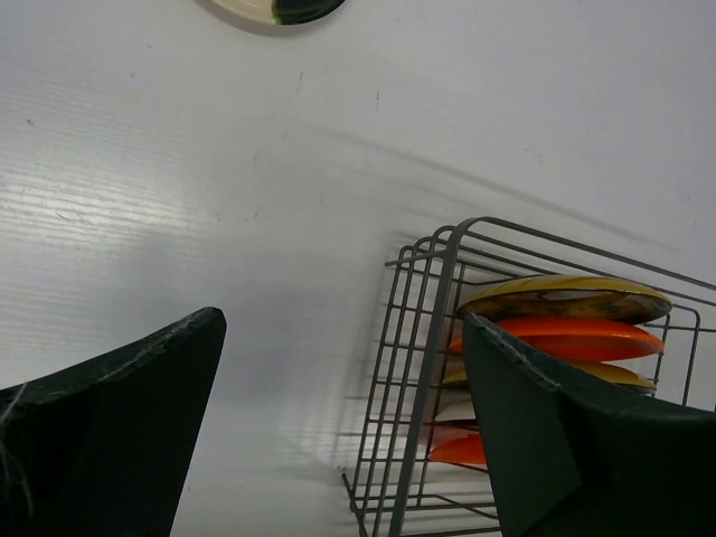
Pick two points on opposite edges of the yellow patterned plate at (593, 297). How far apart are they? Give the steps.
True size ≈ 13.1 cm
Opposite edges: (472, 296), (670, 301)
Size in the image = √((670 − 472)² + (301 − 296)²) = 198 px
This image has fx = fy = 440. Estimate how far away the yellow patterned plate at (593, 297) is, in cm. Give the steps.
Depth = focal length × true size ÷ size in the image = 440 × 13.1 ÷ 198 = 29.1 cm
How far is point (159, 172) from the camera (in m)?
0.282
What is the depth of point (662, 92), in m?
0.499
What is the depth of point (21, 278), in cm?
25.4
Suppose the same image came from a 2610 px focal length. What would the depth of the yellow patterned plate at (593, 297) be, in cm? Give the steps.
Depth = focal length × true size ÷ size in the image = 2610 × 13.1 ÷ 198 = 172.7 cm
